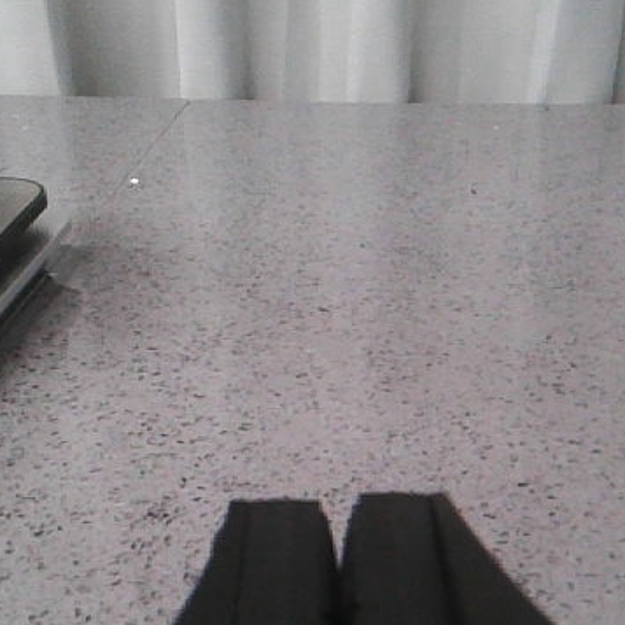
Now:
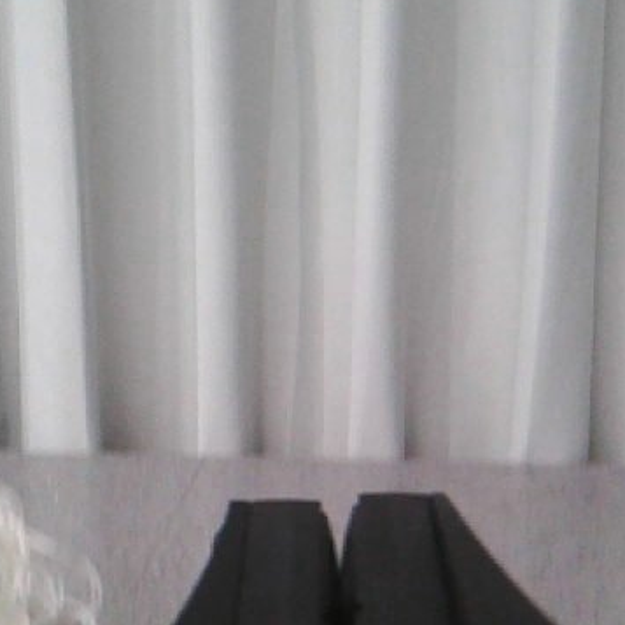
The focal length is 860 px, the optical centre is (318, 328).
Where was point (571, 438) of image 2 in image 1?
[595, 76]
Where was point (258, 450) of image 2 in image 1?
[247, 94]
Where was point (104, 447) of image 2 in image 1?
[76, 92]
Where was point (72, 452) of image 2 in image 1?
[42, 96]
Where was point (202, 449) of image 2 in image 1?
[185, 93]
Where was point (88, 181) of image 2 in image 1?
out of view
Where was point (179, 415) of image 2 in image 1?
[158, 55]
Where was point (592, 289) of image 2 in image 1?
out of view
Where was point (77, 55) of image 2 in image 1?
out of view
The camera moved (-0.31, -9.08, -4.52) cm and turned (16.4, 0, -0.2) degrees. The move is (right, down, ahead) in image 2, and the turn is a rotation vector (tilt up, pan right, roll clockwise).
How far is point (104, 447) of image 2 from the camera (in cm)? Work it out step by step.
In image 1: (76, 92)
Lens distortion: small
With the camera's turn undone = (76, 92) rotated by (-16.4, 0, 0.2) degrees = (85, 343)
Shift in y = 343 − 447 = -104 px
Pixels from centre = 343 − 328 = 15 px
Depth = (focal length × move down − pixels from centre × move ahead) ÷ shift = (860 × (-9.08) − 15 × (-4.52)) ÷ (-104) = (-7808.8 − (-67.8)) ÷ (-104) = -7741 ÷ (-104) = 74.4 cm
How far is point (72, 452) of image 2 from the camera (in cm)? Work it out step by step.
In image 1: (42, 96)
Lens distortion: small
With the camera's turn undone = (42, 96) rotated by (-16.4, 0, 0.2) degrees = (52, 347)
Shift in y = 347 − 452 = -105 px
Pixels from centre = 347 − 328 = 19 px
Depth = (focal length × move down − pixels from centre × move ahead) ÷ shift = (860 × (-9.08) − 19 × (-4.52)) ÷ (-105) = (-7808.8 − (-85.88)) ÷ (-105) = -7722.92 ÷ (-105) = 73.6 cm
